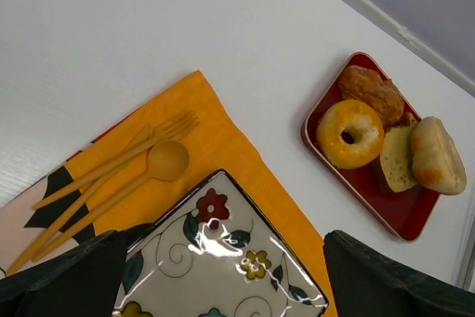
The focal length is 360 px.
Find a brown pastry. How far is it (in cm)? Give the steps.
Position in the image: (361, 84)
Edge pixels: (342, 72), (402, 113)
Apparent span = √((402 − 342)² + (113 − 72)²) = 73 px
True span ≈ 10.0 cm
Distance = focal length × true span / apparent span = 360 × 10.0 / 73 = 49.3 cm
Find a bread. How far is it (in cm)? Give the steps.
Position in the image: (437, 165)
Edge pixels: (418, 124), (449, 194)
Apparent span = √((449 − 418)² + (194 − 124)²) = 77 px
True span ≈ 10.1 cm
Distance = focal length × true span / apparent span = 360 × 10.1 / 77 = 47.2 cm
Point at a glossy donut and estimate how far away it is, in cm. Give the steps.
Position in the image: (350, 135)
Edge pixels: (335, 104), (365, 164)
Apparent span = √((365 − 335)² + (164 − 104)²) = 67 px
True span ≈ 8.3 cm
Distance = focal length × true span / apparent span = 360 × 8.3 / 67 = 44.6 cm
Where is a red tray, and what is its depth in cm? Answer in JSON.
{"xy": [404, 212], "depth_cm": 50.9}
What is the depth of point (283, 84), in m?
0.449
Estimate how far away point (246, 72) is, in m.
0.429
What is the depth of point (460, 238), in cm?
56.6
